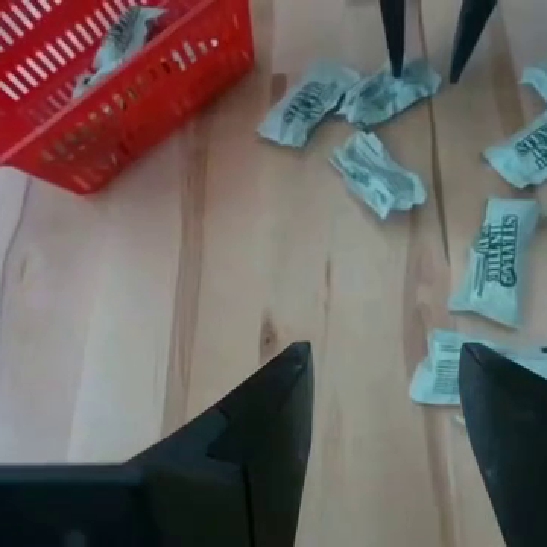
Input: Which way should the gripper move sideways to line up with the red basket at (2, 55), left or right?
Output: left
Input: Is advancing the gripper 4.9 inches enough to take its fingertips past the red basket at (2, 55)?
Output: No
